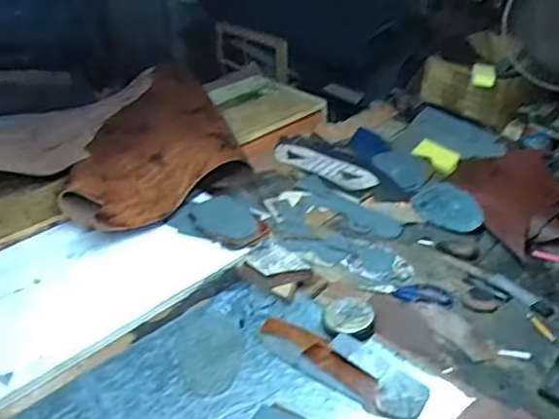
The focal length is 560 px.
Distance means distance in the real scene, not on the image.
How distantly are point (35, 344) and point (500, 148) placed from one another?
1.046m

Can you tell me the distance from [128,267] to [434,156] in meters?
0.739

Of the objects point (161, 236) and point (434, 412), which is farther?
point (161, 236)

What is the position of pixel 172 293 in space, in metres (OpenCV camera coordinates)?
(-0.177, 0.139, 0.923)

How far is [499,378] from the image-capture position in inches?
30.42

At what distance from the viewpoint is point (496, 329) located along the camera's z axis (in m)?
0.848

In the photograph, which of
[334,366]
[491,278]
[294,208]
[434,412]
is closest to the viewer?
[434,412]

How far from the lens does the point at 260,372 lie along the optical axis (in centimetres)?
77.6

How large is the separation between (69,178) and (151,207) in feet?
0.552

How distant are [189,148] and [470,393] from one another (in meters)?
0.680

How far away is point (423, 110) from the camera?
147.5 centimetres

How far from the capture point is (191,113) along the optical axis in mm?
1301

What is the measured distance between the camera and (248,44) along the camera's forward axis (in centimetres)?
171.7

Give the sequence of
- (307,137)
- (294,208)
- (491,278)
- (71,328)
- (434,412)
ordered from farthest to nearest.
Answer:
1. (307,137)
2. (294,208)
3. (491,278)
4. (71,328)
5. (434,412)

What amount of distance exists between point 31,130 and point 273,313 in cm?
80.5

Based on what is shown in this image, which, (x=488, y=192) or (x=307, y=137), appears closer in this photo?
(x=488, y=192)

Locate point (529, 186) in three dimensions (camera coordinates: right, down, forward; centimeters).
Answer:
(53.9, -5.0, 120.8)

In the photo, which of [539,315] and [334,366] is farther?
[539,315]

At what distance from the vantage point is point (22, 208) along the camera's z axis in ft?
3.486

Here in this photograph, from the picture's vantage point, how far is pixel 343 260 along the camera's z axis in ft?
3.335

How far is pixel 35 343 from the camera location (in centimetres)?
83.1

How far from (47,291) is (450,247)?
28.27 inches

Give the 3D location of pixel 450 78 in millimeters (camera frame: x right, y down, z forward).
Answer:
(431, -331, 1412)
